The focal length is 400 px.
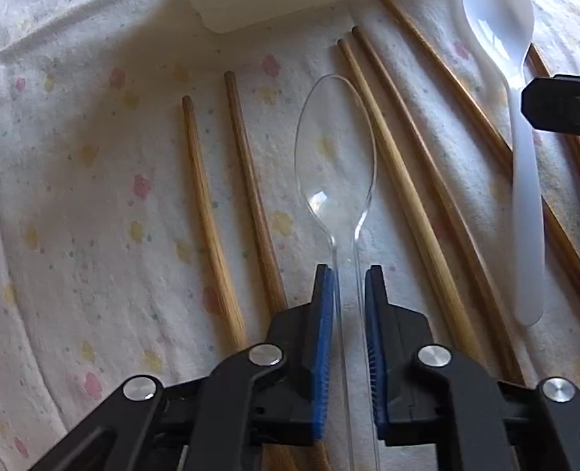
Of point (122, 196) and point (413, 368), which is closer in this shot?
point (413, 368)

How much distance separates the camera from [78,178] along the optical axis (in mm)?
144

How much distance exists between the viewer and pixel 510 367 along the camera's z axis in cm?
12.9

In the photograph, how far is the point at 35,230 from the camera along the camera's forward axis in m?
0.142

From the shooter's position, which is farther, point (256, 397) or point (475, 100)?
point (475, 100)

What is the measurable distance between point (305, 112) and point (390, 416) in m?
0.111

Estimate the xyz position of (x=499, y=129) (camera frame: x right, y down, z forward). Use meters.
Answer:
(0.084, -0.042, 0.143)

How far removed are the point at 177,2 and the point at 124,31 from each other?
1.08 inches

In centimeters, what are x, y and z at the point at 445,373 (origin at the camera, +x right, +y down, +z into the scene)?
(3.0, 2.9, 7.3)

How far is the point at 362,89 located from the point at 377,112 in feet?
0.038

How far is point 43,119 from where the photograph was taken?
148mm

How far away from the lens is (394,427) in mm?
70

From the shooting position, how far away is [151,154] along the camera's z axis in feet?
0.475

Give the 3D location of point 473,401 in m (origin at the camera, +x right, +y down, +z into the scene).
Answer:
(0.033, 0.032, 0.065)

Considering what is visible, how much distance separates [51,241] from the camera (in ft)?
0.462

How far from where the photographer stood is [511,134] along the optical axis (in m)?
0.142

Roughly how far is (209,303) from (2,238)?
9.8 centimetres

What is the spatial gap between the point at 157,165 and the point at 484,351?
0.455ft

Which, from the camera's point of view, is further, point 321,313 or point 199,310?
point 199,310

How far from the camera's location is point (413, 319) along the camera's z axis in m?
0.095

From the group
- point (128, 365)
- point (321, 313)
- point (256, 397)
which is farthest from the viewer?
point (128, 365)

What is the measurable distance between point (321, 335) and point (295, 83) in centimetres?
9.8

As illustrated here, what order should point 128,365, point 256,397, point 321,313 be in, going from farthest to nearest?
1. point 128,365
2. point 321,313
3. point 256,397
